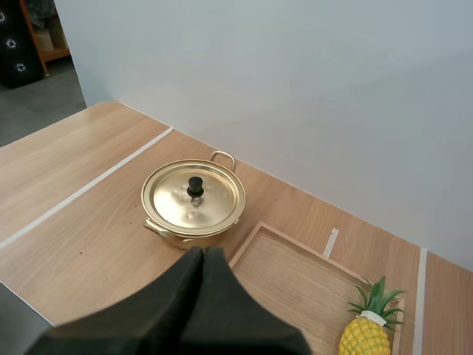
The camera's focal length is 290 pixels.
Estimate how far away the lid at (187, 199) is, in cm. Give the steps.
Actual size ≈ 16.4 cm
Endpoints: (146, 210), (242, 186)
Apparent size = √((242 - 146)² + (210 - 186)²) = 99 px
Depth = focal length · actual size / apparent size = 290 · 16.4 / 99 = 48.0 cm
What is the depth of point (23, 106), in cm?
181.1
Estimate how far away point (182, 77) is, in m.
0.608
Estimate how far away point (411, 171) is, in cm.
47.9
